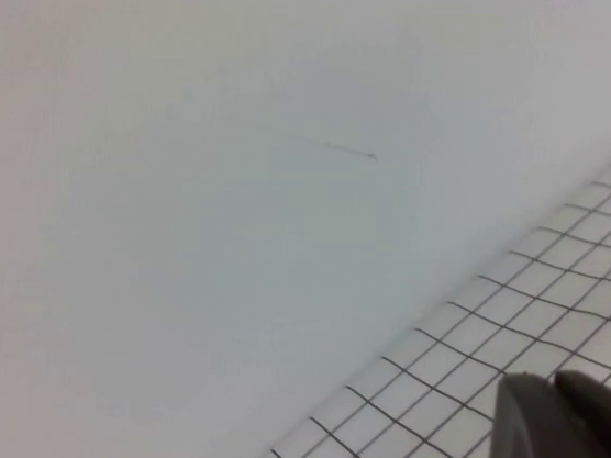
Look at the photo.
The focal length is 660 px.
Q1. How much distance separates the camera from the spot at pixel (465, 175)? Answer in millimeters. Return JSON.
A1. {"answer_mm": 680}

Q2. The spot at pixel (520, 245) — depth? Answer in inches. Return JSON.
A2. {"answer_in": 29.7}

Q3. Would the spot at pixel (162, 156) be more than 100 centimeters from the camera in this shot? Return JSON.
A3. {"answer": false}

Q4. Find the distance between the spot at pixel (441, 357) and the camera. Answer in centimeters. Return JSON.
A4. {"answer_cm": 65.2}

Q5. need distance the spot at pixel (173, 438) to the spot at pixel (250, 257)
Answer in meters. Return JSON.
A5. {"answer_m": 0.171}

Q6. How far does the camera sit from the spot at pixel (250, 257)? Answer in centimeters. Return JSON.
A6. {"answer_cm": 56.6}

